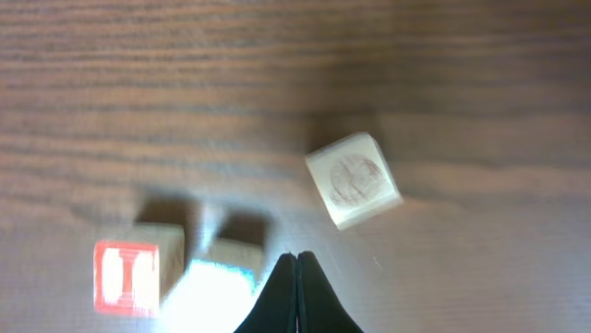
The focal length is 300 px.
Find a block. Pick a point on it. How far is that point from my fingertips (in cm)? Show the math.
Where the fingertips would meet: pixel (292, 275), depth ≈ 9.5 cm
Block: pixel (349, 170), depth ≈ 12.7 cm
Ahead = object depth - fingertip depth = 12.7 - 9.5 = 3.2 cm
Right of the fingertips ≈ 2.4 cm
Down from the fingertips ≈ -3.3 cm
Total distance = √(ahead² + right² + down²) = √(3.2² + 2.4² + (-3.3)²) = 5.2 cm
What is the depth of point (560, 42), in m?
0.149
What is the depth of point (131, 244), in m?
0.135
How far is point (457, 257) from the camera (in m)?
0.159
